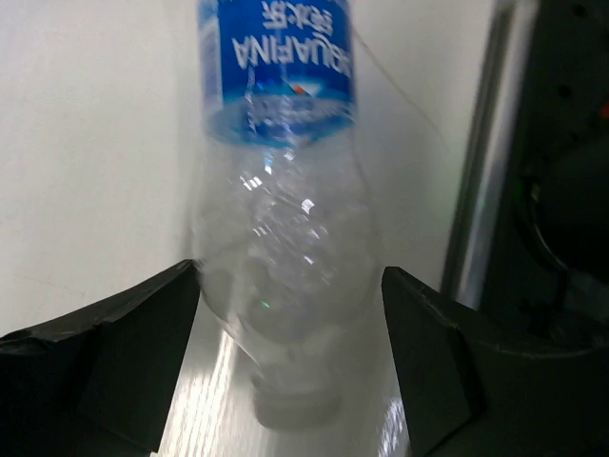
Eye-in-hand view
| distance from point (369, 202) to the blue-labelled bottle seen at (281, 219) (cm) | 4.7 |
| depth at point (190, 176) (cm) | 17.0 |
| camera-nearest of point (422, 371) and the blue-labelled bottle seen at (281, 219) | point (422, 371) |
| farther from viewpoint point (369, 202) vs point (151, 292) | point (369, 202) |
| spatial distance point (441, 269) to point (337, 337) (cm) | 5.7 |
